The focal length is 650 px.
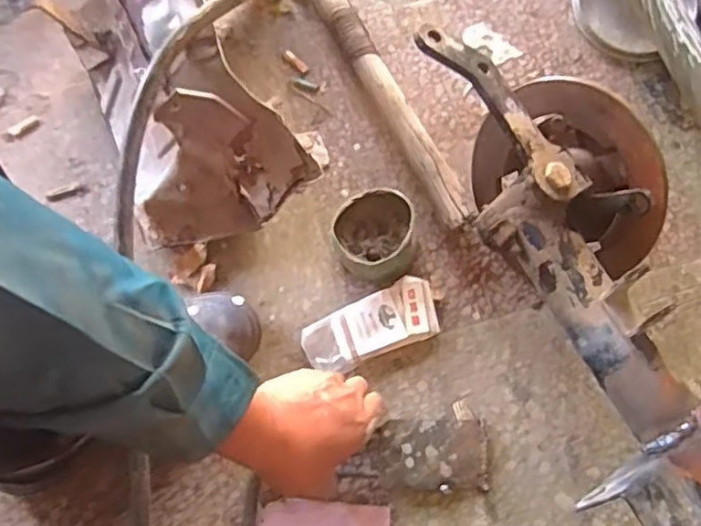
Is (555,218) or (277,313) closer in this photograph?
(555,218)

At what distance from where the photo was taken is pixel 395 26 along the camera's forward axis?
795 mm

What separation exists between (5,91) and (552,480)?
2.464 feet

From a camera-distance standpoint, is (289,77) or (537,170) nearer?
(537,170)

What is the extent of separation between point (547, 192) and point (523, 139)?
5.4 centimetres

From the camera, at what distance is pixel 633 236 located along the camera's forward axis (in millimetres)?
571

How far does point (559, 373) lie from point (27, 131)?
65.3 centimetres

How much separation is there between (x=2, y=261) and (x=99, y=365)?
7.8 centimetres

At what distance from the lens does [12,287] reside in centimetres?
28.5

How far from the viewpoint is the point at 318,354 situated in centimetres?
67.8

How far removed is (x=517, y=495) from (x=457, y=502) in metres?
0.06

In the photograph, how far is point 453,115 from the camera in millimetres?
745

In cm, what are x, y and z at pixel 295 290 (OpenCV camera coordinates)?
(-5.6, 3.0, 70.7)

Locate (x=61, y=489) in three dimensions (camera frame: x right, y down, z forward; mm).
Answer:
(-273, 218, 667)

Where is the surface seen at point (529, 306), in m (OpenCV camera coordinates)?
(0.192, 0.046, 0.669)

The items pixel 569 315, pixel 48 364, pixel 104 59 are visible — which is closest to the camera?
pixel 48 364

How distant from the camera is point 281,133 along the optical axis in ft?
2.12

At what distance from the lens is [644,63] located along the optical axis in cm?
73.6

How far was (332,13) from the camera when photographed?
0.76 meters

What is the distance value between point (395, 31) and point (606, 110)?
0.33 meters

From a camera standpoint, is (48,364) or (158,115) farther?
(158,115)

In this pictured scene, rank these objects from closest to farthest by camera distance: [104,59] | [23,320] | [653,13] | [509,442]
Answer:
[23,320], [509,442], [653,13], [104,59]

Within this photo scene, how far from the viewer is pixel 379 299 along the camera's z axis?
675 millimetres
